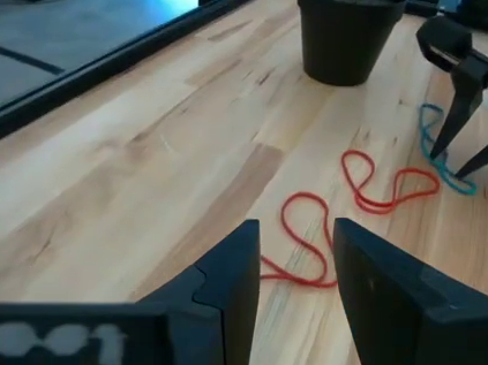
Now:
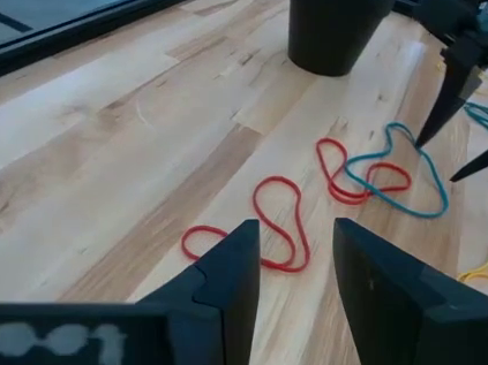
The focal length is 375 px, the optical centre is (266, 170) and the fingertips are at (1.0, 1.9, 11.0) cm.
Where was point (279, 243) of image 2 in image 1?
[310, 259]
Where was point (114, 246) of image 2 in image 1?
[149, 275]
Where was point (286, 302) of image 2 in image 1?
[323, 318]
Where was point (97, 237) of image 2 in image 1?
[133, 268]
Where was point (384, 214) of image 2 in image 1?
[415, 221]
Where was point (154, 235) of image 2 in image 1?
[187, 260]
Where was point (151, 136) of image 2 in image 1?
[177, 163]
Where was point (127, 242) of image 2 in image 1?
[162, 270]
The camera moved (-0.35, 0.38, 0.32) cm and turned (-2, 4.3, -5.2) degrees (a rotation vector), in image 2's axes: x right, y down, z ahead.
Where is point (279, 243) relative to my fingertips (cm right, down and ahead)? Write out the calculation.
Same point in image 1: (310, 259)
Lens distortion: small
Corrected for the turn = (310, 259) rotated by (2, -4.3, 5.2) degrees = (274, 247)
Shift in x = 274 - 279 = -5 px, too small to triangulate
Depth ≈ 25.2 cm
Right of the camera = (x - centre x) * depth / focal length = (279 - 266) * 25.2 / 375 = 0.9 cm
Down from the camera = (y - centre y) * depth / focal length = (243 - 170) * 25.2 / 375 = 4.9 cm
Offset = (right, down, depth) - fingertips = (0.9, 4.9, 25.2) - (1.0, 1.9, 11.0) = (-0.1, 3.0, 14.2) cm
Is that point where the fingertips would close? no
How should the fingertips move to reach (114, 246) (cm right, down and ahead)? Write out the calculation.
Same point in image 1: (149, 275)
Lens distortion: small
Corrected for the turn = (149, 275) rotated by (2, -4.3, 5.2) degrees = (110, 251)
Shift in y = 251 - 246 = 5 px, too small to triangulate
Depth ≈ 22.8 cm
Right of the camera = (x - centre x) * depth / focal length = (114 - 266) * 22.8 / 375 = -9.2 cm
Down from the camera = (y - centre y) * depth / focal length = (246 - 170) * 22.8 / 375 = 4.6 cm
Offset = (right, down, depth) - fingertips = (-9.2, 4.6, 22.8) - (1.0, 1.9, 11.0) = (-10.2, 2.7, 11.8) cm
Is that point where the fingertips would close? no
